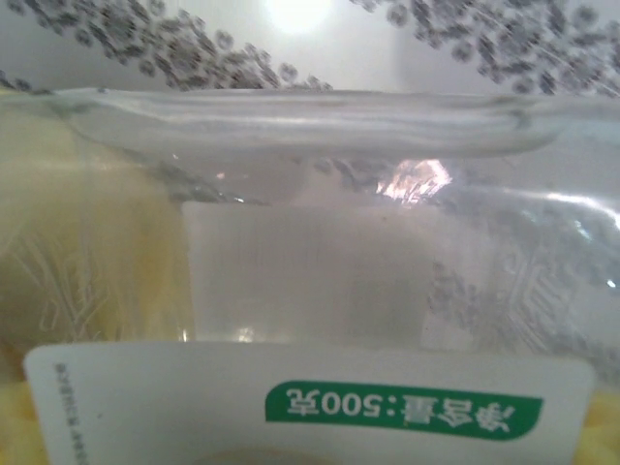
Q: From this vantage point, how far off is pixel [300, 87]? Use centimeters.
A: 33.9
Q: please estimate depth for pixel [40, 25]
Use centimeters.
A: 33.9
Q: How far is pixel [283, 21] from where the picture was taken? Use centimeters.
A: 30.6
